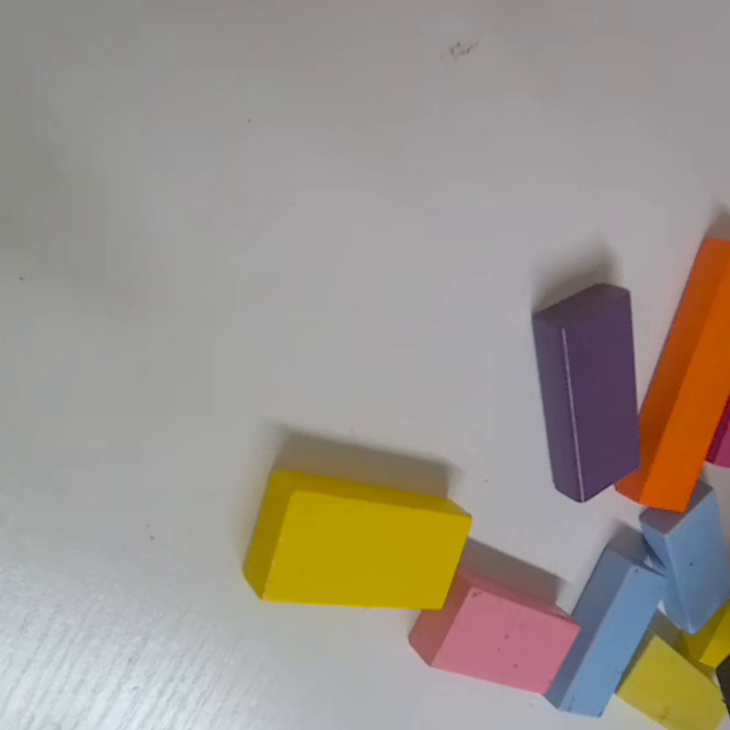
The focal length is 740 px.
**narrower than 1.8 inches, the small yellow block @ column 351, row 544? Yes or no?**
yes

